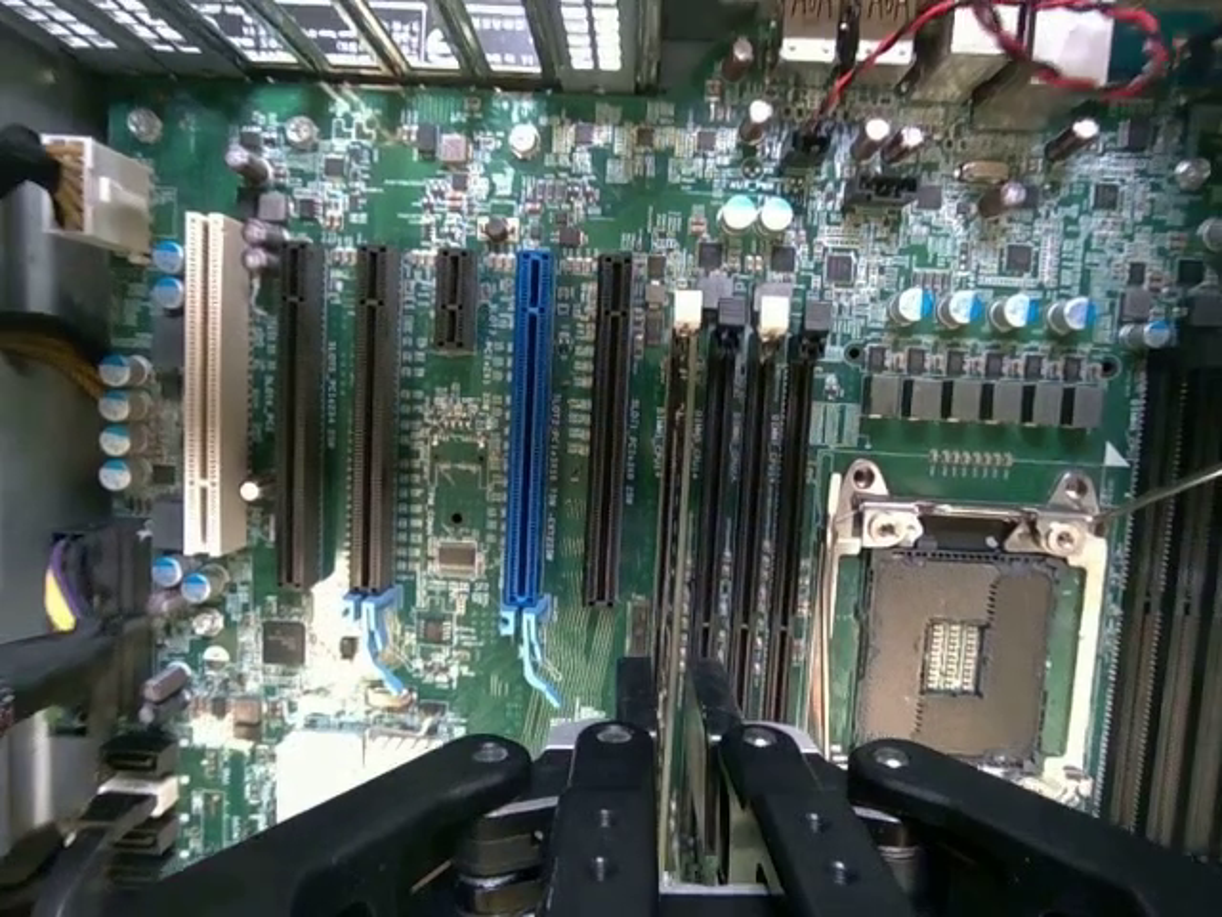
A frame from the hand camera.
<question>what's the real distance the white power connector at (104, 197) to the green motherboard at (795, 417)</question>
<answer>0.176 meters.</answer>
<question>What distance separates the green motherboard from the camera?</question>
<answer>0.193 meters.</answer>
